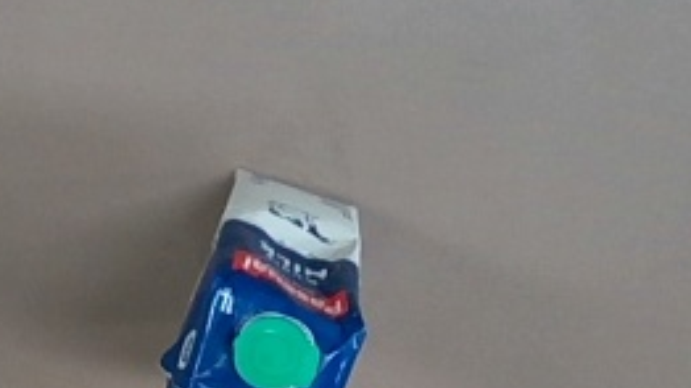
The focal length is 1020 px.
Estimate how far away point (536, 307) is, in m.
0.618
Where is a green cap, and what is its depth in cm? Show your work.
Pixel: (275, 352)
Edge pixels: (236, 352), (320, 352)
Span in the image = 320 - 236 = 84 px
Real span ≈ 3.4 cm
Distance from the camera = focal length × real span / span in the image = 1020 × 3.4 / 84 = 41.3 cm
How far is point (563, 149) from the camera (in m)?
0.591
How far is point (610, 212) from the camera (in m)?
0.600
